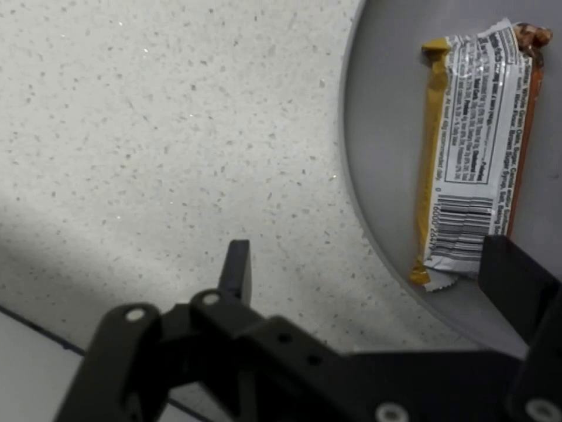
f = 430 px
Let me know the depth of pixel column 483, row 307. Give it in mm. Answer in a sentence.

Pixel column 483, row 307 has a depth from the camera of 227 mm.

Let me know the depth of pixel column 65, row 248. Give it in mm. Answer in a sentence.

Pixel column 65, row 248 has a depth from the camera of 273 mm.

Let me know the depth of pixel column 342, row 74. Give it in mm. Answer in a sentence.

Pixel column 342, row 74 has a depth from the camera of 203 mm.

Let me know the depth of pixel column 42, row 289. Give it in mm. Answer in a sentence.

Pixel column 42, row 289 has a depth from the camera of 286 mm.

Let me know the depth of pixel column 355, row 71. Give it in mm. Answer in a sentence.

Pixel column 355, row 71 has a depth from the camera of 205 mm.

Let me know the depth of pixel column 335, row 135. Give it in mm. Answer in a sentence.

Pixel column 335, row 135 has a depth from the camera of 222 mm.

